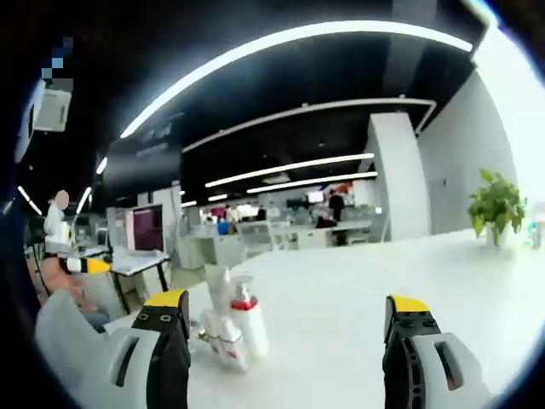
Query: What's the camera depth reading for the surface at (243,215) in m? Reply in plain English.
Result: The distance from the camera to the surface at (243,215) is 5.25 metres.
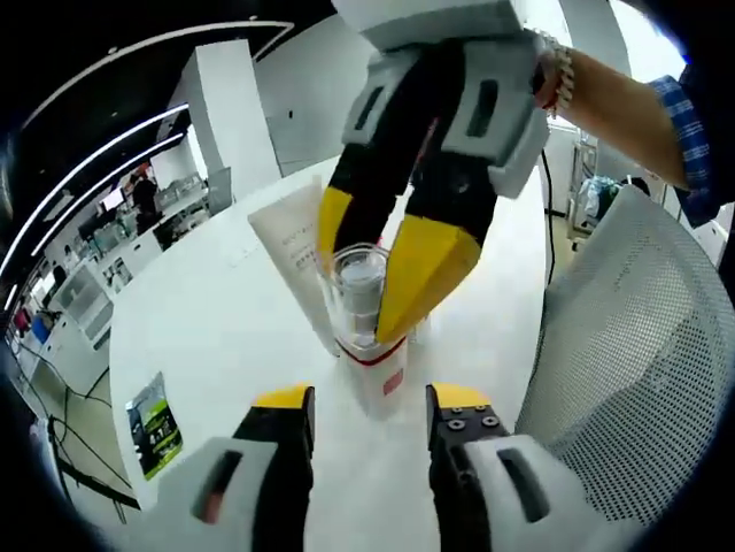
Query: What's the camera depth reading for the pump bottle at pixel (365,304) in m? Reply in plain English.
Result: The distance from the camera to the pump bottle at pixel (365,304) is 0.09 metres.
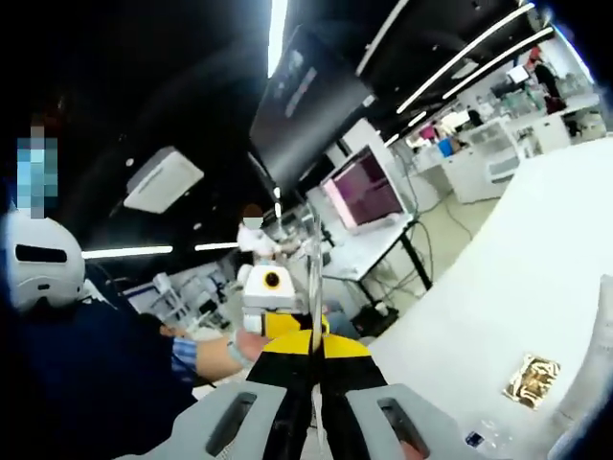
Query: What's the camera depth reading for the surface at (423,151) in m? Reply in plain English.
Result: The distance from the camera to the surface at (423,151) is 2.67 metres.
